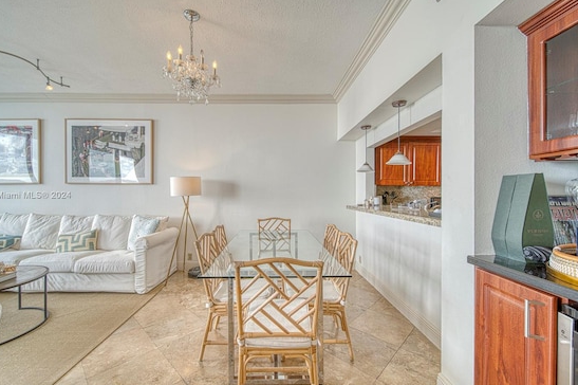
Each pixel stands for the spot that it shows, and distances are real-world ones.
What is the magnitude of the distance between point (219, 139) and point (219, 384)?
10.9 feet

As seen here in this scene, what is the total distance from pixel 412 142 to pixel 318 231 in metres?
2.28

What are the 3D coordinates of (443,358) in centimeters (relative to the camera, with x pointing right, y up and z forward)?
(92, -100, 161)

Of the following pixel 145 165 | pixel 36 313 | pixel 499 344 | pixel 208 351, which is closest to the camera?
pixel 499 344

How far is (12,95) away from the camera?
12.5 feet

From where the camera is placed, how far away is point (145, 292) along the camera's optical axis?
3073mm

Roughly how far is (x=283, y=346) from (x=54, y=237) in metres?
3.98

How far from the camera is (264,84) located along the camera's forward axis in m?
3.68

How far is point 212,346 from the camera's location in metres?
2.07

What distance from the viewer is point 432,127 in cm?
391

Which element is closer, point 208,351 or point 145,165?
point 208,351

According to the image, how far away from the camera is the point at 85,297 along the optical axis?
2901 mm

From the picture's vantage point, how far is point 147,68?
3.15 meters

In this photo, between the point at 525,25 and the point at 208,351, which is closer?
the point at 525,25

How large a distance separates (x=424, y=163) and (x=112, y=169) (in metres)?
5.20

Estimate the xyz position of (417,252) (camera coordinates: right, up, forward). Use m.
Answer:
(1.17, -0.55, 2.46)

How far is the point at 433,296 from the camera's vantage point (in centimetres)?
221

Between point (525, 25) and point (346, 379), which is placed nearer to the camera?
point (525, 25)

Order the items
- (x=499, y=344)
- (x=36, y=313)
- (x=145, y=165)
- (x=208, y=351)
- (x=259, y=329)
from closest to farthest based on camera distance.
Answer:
(x=499, y=344), (x=259, y=329), (x=208, y=351), (x=36, y=313), (x=145, y=165)

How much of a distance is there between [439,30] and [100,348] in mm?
3303

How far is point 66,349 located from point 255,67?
10.9 ft

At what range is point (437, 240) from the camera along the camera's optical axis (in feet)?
7.21

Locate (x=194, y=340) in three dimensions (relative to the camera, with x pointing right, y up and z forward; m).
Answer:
(-0.80, -1.24, 2.12)
